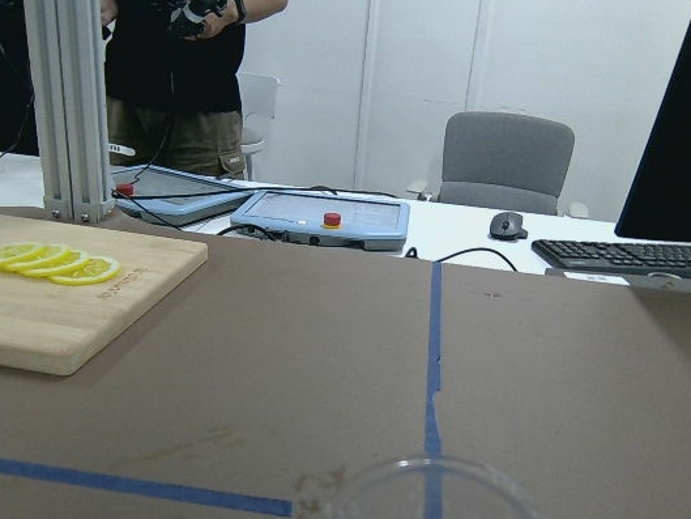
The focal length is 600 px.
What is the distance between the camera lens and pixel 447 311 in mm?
547

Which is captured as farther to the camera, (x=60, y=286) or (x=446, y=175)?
(x=446, y=175)

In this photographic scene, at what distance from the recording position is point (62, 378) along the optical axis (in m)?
0.40

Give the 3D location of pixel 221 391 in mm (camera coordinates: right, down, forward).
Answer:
(-81, 87, 399)

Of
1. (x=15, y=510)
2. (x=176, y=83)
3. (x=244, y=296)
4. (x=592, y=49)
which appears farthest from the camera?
(x=592, y=49)

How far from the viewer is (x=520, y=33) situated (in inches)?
92.12

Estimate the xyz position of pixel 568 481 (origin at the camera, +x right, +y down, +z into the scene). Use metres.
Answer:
(0.128, 0.127, 0.336)

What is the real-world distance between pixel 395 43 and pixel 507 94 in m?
0.49

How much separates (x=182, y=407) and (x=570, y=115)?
2377mm

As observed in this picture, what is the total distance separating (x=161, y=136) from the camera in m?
1.67

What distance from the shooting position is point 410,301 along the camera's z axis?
56.3 centimetres

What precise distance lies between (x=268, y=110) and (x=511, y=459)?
6.578ft

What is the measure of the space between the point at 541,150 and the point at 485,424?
5.981ft

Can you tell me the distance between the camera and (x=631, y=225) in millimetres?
690

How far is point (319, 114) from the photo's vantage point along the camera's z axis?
254.6 cm

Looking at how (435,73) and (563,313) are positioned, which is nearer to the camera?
(563,313)

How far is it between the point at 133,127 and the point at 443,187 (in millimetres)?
1022

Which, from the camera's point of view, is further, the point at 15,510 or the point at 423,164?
the point at 423,164

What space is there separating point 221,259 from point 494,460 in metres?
0.36

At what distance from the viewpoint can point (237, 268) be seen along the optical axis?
0.60m

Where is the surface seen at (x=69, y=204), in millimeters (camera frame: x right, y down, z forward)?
(-297, -59, 670)

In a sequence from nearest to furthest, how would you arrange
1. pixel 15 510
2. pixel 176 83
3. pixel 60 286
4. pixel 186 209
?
pixel 15 510 → pixel 60 286 → pixel 186 209 → pixel 176 83

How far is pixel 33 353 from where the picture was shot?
0.40 m
